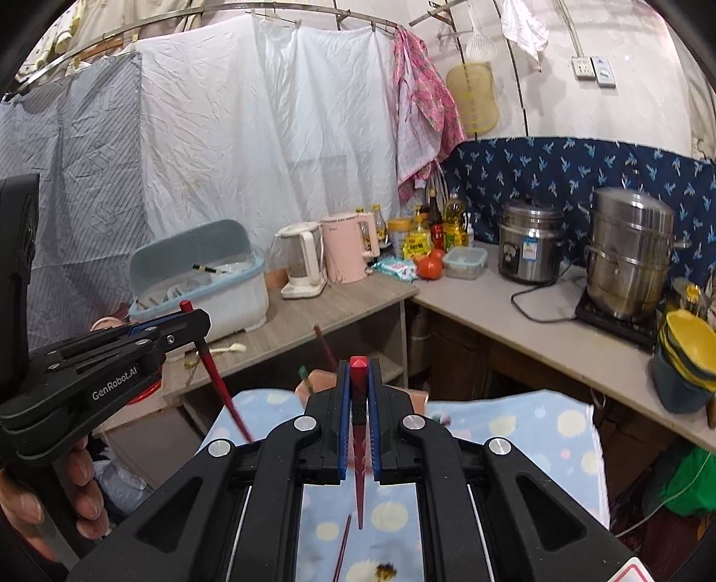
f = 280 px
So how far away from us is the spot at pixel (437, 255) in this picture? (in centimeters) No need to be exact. ~101 cm
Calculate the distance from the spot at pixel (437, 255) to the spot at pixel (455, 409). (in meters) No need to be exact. ~0.67 m
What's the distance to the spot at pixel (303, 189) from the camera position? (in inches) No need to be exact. ~39 in
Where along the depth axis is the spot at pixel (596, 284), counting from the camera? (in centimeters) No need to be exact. ~56 cm
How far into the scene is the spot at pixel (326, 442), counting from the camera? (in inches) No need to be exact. ~3 in
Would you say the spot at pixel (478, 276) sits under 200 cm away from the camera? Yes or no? yes
